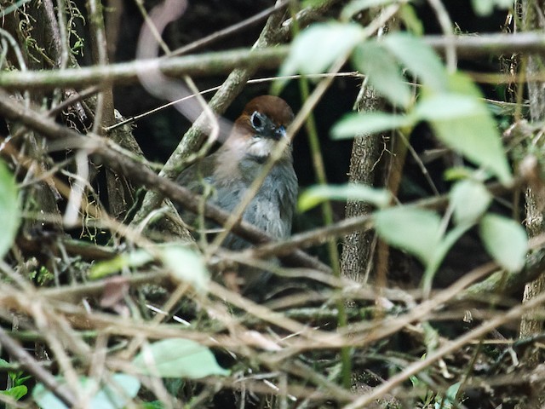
Q1. How much distance separates the camera from point (12, 295) in mm? Roughly is fine. Number only.
A1. 779

Q2. What's the straight distance from point (105, 78) over to the vertical stem at (328, 216) in mm? Roughly is fine. Number only.
A2. 182

Q3. Which is the far one, point (129, 193) or point (105, 78)?
A3. point (129, 193)

Q4. How far away does the vertical stem at (328, 216) sit from the point where this was shot in mm? Roughly is fine. Number only.
A4. 800

Q5. how far away is point (129, 193) from the broad green leaf at (467, 127)
Report lengths in mm. Roughly is fine. Number only.
A5. 556

Q6. Find the depth of the broad green leaf at (467, 127). Report lengths in mm. Roughly is fine. Number only.
A6. 709

Q7. What depth would a depth sensor at the camera report for point (420, 231) in mm? Roughly is fine. Number only.
A7. 724

